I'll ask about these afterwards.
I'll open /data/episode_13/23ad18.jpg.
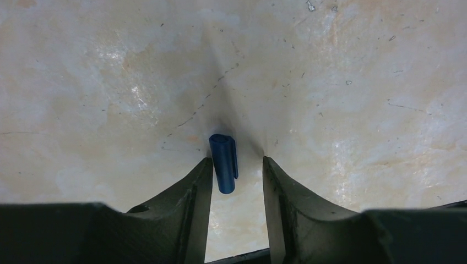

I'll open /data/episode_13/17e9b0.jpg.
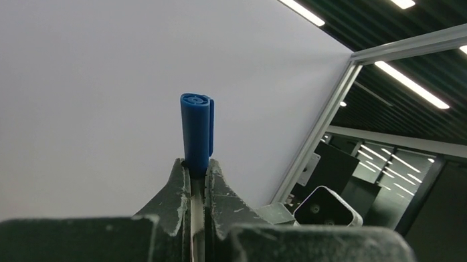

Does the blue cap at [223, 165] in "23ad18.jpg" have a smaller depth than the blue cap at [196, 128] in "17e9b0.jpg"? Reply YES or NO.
NO
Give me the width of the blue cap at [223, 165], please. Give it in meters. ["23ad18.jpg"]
0.015
